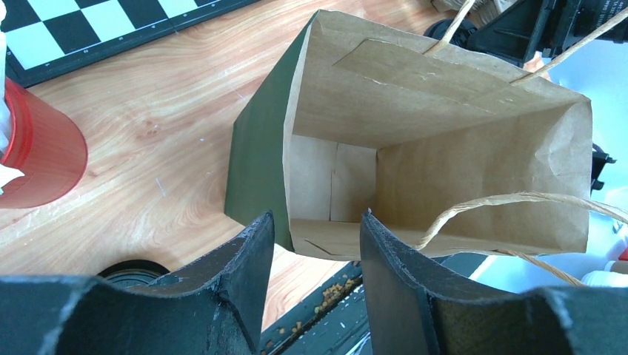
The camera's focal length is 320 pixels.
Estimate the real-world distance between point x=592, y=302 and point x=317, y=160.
Just about 40.4cm.
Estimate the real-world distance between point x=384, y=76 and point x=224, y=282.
Just about 17.9cm.
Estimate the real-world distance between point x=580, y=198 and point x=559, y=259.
Just about 50.5cm.
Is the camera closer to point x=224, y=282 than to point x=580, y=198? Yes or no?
yes
